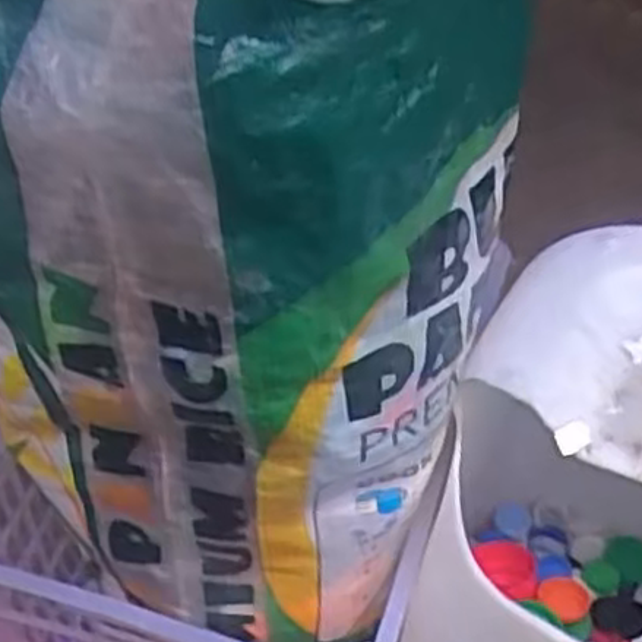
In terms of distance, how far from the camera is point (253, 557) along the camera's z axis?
23.45 inches

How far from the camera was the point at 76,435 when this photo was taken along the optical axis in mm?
550

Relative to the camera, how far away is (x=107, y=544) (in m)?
0.606

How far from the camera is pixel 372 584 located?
662 mm

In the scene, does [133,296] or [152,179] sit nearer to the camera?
[152,179]

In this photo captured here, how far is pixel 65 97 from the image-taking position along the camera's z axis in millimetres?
392

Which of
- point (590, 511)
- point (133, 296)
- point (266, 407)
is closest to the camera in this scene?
point (133, 296)

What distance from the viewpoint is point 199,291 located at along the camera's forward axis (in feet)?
1.447

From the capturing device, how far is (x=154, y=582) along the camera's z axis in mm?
634

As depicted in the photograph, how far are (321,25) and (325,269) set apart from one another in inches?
4.08

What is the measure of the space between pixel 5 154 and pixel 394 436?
0.239m

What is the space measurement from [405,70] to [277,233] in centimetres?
7.6

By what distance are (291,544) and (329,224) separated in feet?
0.774

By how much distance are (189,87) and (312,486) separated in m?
0.256

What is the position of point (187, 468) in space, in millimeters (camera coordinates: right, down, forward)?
(-72, 80, 553)

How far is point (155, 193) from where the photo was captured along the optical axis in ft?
1.314

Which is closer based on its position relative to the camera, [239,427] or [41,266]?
[41,266]

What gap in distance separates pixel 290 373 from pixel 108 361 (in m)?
0.085

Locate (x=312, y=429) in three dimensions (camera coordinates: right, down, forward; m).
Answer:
(-0.005, 0.055, 0.516)

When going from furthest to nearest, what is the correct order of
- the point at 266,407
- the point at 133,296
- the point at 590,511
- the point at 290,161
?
the point at 590,511
the point at 266,407
the point at 133,296
the point at 290,161

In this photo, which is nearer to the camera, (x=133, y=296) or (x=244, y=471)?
(x=133, y=296)

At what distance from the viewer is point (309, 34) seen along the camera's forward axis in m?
0.366

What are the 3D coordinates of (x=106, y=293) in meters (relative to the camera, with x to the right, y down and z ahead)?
(-0.093, -0.011, 0.454)
